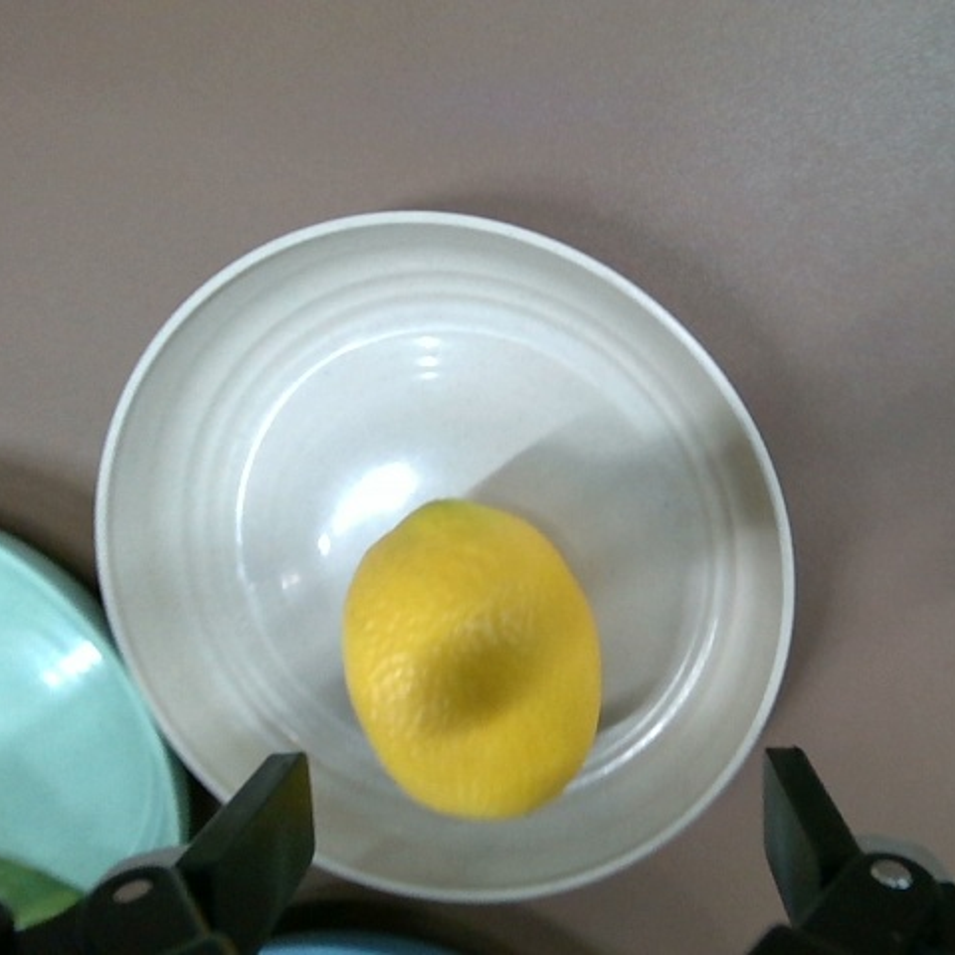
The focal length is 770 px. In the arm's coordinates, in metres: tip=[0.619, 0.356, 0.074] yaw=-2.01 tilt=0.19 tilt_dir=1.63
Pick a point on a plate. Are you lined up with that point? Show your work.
Plate: at (382, 363)
Where the gripper would land: (551, 729)
Error right in the picture ~ -0.058 m
Error up in the picture ~ 0.080 m
Picture right, in the arm's axes = (cos(yaw), sin(yaw)) = (cos(-2.01), sin(-2.01)) = (-0.425, -0.905)
Picture up, in the arm's axes = (-sin(yaw), cos(yaw)) = (0.905, -0.425)
Move = error right * picture right + error up * picture up = -0.058 * (-0.425, -0.905) + 0.080 * (0.905, -0.425) = (0.097, 0.018) m
New position = tip + move = (0.619, 0.356) + (0.097, 0.018) = (0.716, 0.374) m
Distance to move = sqrt(0.097**2 + 0.018**2) = 0.099 m
Lined up (within 0.02 m)? 0.099 >= 0.02, so no
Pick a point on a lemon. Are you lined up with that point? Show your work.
Lemon: at (472, 661)
Where the gripper would land: (551, 729)
Error right in the picture ~ -0.016 m
Error up in the picture ~ 0.018 m
Picture right, in the arm's axes = (cos(yaw), sin(yaw)) = (cos(-2.01), sin(-2.01)) = (-0.425, -0.905)
Picture up, in the arm's axes = (-sin(yaw), cos(yaw)) = (0.905, -0.425)
Move = error right * picture right + error up * picture up = -0.016 * (-0.425, -0.905) + 0.018 * (0.905, -0.425) = (0.023, 0.007) m
New position = tip + move = (0.619, 0.356) + (0.023, 0.007) = (0.642, 0.363) m
Distance to move = sqrt(0.023**2 + 0.007**2) = 0.024 m
Lined up (within 0.02 m)? 0.024 >= 0.02, so no
